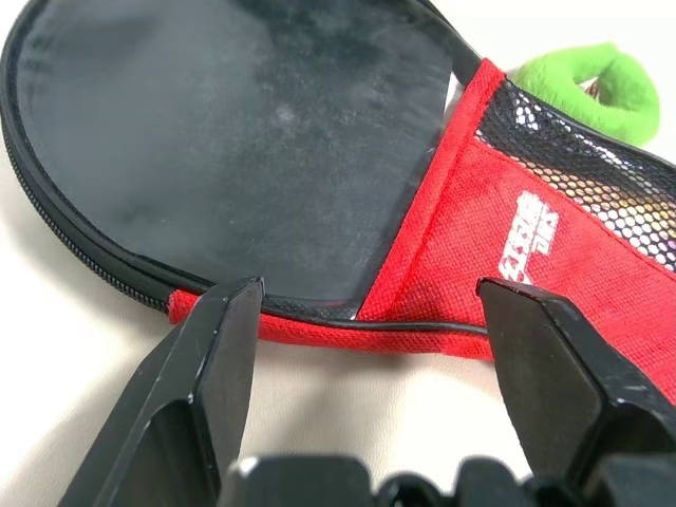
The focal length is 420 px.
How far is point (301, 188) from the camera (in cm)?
13.4
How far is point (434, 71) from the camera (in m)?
0.18
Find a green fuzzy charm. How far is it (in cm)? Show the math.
Pixel: (625, 111)
Opposite edges: (547, 54), (659, 119)
Size in the image = √((659 - 547)² + (119 - 54)²) = 129 px
Physical size ≈ 6.2 cm
Depth = focal length × physical size / size in the image = 420 × 6.2 / 129 = 20.2 cm
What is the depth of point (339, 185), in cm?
13.8
